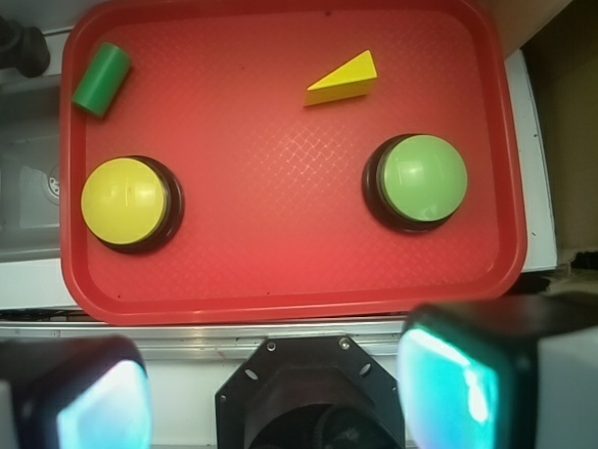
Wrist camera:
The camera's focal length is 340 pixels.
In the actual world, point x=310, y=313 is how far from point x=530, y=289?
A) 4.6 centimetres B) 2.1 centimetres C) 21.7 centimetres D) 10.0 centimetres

C) 21.7 centimetres

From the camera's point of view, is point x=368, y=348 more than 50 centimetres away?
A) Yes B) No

B) No

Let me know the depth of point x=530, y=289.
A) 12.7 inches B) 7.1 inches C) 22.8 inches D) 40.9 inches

A) 12.7 inches

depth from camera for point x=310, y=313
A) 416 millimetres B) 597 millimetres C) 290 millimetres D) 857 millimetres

C) 290 millimetres

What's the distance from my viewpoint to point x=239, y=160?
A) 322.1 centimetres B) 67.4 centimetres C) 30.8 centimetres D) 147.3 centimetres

C) 30.8 centimetres

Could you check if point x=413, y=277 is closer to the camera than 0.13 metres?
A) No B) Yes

A) No

